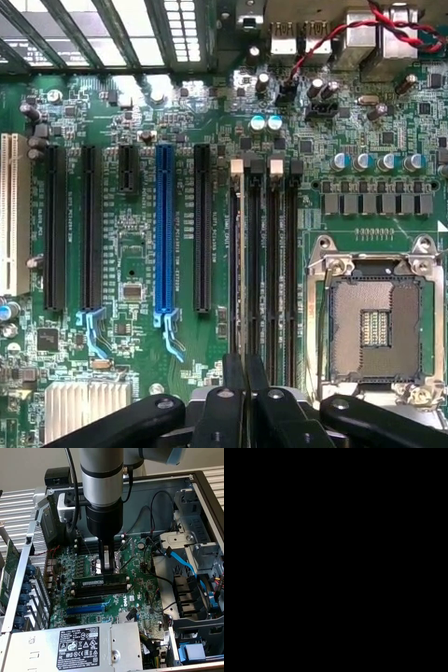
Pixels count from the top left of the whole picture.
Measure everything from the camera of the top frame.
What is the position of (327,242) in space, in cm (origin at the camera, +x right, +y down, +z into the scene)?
(5.7, 1.0, 20.5)

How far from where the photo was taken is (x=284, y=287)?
203 mm

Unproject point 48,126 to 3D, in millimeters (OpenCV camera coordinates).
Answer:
(-99, -55, 204)

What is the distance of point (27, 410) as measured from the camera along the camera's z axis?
0.200 metres

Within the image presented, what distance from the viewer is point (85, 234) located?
20.1 cm

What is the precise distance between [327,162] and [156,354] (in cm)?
14.4

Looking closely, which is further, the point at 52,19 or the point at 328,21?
the point at 328,21

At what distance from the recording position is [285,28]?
7.53 inches

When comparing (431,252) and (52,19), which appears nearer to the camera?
(52,19)

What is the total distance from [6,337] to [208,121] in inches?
6.56

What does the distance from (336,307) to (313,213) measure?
0.174 feet

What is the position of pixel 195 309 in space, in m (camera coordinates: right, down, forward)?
(-0.016, 0.047, 0.200)

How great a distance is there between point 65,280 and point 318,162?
0.155 m

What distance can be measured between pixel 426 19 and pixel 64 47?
18.4 centimetres

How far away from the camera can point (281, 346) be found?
20.2 cm

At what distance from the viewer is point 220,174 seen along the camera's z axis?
20.6 centimetres

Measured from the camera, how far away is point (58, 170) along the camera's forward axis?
0.199 meters

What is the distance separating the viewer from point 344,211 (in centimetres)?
20.1

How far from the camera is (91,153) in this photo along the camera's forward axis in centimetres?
20.0

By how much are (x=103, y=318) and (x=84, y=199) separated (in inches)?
2.64

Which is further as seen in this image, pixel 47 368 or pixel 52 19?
pixel 47 368
